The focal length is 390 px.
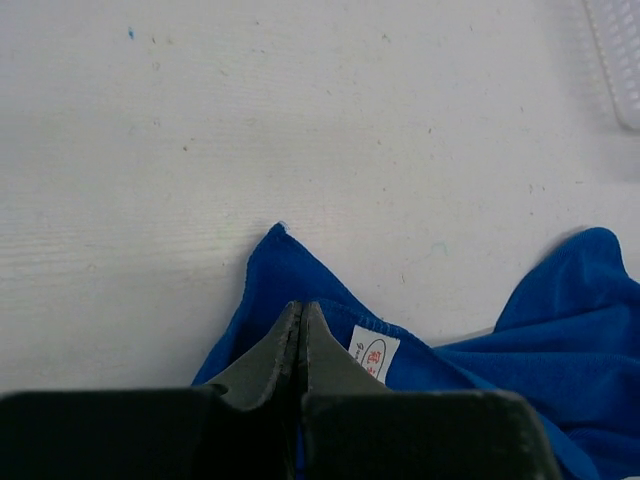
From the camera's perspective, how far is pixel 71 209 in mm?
175

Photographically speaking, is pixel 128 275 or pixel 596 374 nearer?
pixel 128 275

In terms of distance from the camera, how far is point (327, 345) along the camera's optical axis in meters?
0.099

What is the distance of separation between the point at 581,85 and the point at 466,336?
0.269 metres

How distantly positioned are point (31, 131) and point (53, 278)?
0.220 feet

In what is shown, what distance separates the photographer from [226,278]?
199 millimetres

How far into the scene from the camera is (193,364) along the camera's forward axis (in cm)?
18.6

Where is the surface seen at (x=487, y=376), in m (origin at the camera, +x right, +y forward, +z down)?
(0.094, 0.227, 0.078)

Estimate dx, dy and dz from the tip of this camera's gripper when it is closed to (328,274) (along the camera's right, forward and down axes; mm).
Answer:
(9, 67, -7)

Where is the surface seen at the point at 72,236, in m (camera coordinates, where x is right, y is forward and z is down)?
(-0.114, 0.174, -0.003)

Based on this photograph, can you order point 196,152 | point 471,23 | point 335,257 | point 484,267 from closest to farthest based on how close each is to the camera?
point 196,152 → point 335,257 → point 484,267 → point 471,23

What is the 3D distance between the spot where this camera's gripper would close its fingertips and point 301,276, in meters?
0.057

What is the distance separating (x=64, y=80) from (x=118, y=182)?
5.3 centimetres

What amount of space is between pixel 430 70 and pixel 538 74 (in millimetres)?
120

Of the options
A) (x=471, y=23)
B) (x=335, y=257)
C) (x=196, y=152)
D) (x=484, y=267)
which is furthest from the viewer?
(x=471, y=23)

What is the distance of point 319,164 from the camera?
0.756 ft

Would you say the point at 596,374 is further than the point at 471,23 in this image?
No

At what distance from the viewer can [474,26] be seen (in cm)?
30.5

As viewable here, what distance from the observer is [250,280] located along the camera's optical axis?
18.9cm

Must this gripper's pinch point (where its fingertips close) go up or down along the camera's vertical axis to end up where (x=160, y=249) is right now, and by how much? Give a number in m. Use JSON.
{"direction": "up", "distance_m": 0.021}

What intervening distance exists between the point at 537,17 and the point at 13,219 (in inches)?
16.28

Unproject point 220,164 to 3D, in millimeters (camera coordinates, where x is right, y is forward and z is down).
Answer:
(-56, 206, -42)

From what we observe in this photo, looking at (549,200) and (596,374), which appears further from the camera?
(549,200)

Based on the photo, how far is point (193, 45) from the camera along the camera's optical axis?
0.688 ft

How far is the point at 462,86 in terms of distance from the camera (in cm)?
29.0

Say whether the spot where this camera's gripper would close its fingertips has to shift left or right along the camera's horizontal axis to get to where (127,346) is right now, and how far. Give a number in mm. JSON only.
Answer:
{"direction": "left", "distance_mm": 82}

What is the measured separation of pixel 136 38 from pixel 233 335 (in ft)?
0.520
